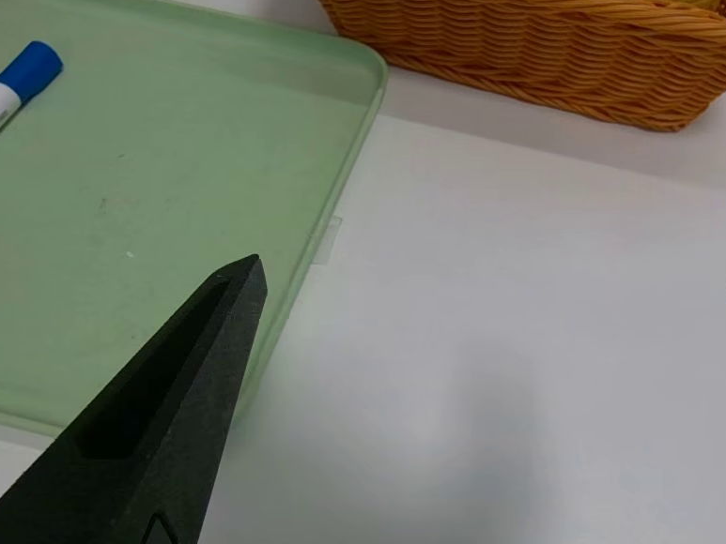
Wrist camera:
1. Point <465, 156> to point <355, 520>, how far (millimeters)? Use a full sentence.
The vector from point <465, 156> to point <355, 520> has a length of 204 mm.
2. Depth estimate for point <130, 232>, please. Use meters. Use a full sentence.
In this image, the depth of point <130, 232> is roughly 0.300 m.
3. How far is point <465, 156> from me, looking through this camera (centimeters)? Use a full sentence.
Point <465, 156> appears at a camera distance of 33.8 cm.
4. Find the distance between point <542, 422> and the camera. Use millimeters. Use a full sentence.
From where the picture was taken, point <542, 422> is about 241 mm away.
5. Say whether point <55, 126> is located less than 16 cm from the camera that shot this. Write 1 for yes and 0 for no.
0
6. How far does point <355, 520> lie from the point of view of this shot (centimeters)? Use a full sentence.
Point <355, 520> appears at a camera distance of 21.9 cm.
